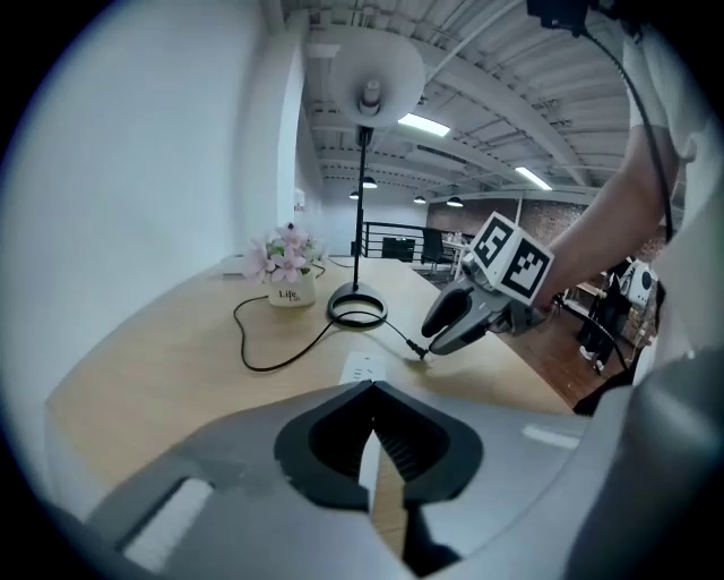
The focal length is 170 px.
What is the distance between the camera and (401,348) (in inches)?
11.47

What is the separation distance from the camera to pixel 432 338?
322 mm

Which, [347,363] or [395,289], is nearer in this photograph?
[347,363]

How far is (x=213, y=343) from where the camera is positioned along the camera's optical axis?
244 mm

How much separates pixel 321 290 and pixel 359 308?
15.4cm

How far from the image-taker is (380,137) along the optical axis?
2.741 meters

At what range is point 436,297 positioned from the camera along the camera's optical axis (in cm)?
51.8

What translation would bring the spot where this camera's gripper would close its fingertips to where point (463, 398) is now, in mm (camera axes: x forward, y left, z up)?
(84, -129, -93)

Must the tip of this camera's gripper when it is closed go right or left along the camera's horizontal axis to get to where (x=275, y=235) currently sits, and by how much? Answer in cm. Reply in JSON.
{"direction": "left", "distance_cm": 17.3}

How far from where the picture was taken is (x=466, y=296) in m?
0.231

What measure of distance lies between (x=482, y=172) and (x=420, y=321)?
17.059 ft

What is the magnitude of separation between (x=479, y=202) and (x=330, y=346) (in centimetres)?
598.8

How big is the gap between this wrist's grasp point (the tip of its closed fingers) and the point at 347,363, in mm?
110

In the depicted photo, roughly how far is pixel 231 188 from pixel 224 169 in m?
0.124

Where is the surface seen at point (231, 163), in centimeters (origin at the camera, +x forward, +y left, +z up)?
(72.1, 78.8, 76.7)

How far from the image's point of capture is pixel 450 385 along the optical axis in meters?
0.215

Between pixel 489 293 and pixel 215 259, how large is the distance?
1.088 m

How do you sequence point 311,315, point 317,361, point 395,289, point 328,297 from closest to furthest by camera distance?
point 317,361 < point 311,315 < point 328,297 < point 395,289

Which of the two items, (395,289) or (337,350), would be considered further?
(395,289)

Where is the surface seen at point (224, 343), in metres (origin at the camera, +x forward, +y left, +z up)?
(0.250, 0.250, -0.092)

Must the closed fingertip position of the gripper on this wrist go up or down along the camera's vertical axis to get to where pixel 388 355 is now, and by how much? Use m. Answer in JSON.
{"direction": "down", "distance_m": 0.052}

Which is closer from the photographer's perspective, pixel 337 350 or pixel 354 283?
pixel 337 350

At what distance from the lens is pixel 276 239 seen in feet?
0.950

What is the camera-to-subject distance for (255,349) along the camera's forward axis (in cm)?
25.5

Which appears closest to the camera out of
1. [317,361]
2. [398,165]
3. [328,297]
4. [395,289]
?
[317,361]

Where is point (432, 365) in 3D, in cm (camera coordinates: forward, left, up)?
(25.4, -11.2, -11.8)

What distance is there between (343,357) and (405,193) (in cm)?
594.6
